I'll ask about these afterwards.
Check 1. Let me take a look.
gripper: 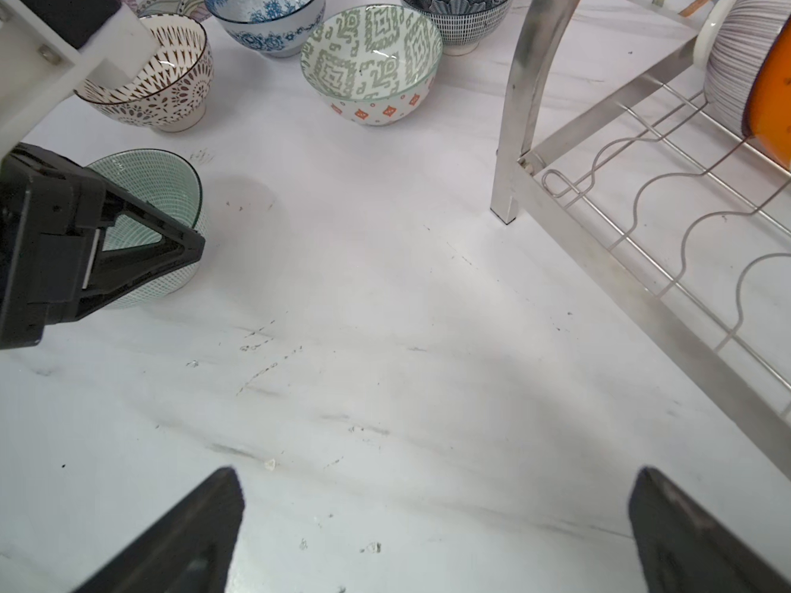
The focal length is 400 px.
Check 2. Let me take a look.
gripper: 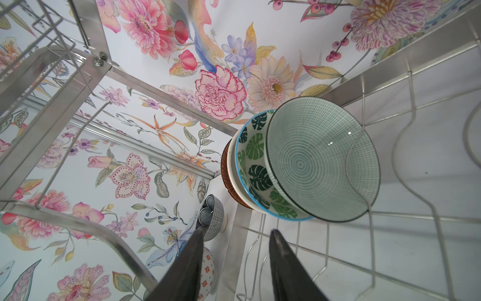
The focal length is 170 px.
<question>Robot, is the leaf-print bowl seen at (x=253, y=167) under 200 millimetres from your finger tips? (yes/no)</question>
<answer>yes</answer>
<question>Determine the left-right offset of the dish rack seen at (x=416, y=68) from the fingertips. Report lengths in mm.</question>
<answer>161 millimetres right, approximately.</answer>
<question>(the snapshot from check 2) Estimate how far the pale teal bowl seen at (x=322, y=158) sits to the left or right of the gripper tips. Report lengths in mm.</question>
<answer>103 millimetres right or so.</answer>
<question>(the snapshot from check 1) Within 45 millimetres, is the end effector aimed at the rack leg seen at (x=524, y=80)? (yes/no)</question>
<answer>no</answer>
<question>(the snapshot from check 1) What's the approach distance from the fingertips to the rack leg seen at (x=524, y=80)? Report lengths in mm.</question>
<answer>About 170 millimetres along the axis.</answer>
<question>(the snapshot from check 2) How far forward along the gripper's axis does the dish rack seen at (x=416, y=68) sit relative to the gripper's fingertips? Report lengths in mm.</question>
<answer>94 millimetres.</answer>
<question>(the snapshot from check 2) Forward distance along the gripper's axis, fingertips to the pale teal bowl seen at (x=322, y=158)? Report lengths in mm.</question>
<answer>100 millimetres forward.</answer>
